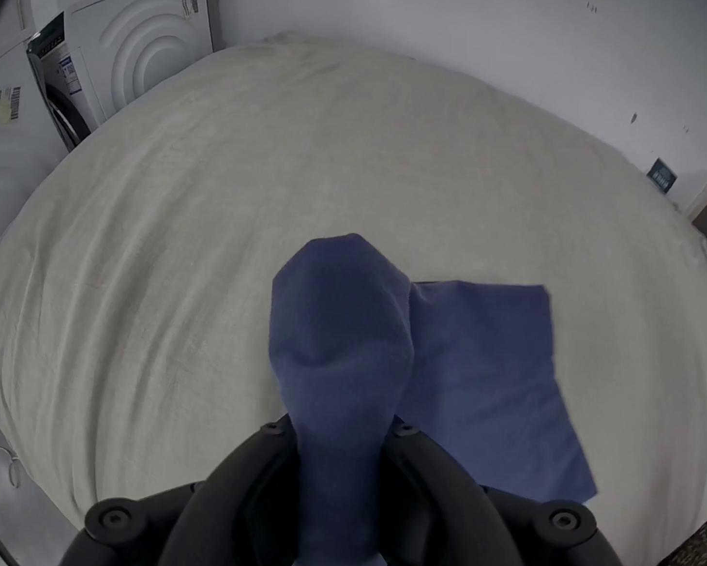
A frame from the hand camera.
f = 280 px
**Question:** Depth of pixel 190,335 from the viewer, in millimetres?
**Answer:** 182 millimetres.

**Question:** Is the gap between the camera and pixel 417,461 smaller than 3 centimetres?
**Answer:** Nope.

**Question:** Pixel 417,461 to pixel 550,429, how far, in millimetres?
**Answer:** 172 millimetres.

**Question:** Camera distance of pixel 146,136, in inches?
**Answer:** 12.4 inches.

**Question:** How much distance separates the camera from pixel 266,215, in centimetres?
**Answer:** 24.4 centimetres.

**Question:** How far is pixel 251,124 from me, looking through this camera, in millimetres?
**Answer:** 328 millimetres.

